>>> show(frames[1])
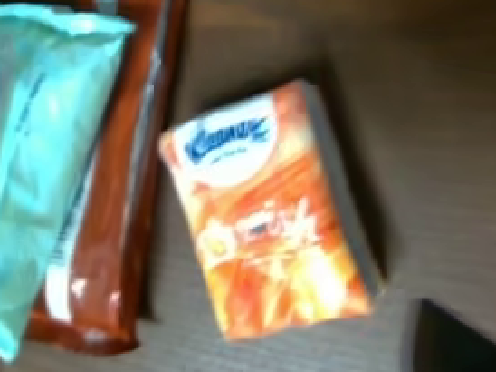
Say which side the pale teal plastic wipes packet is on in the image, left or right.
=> Left.
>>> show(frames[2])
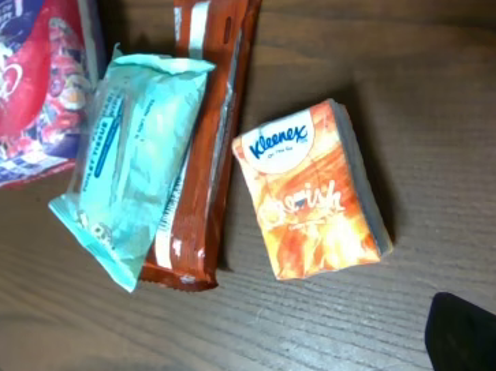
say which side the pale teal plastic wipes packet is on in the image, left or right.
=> Left.
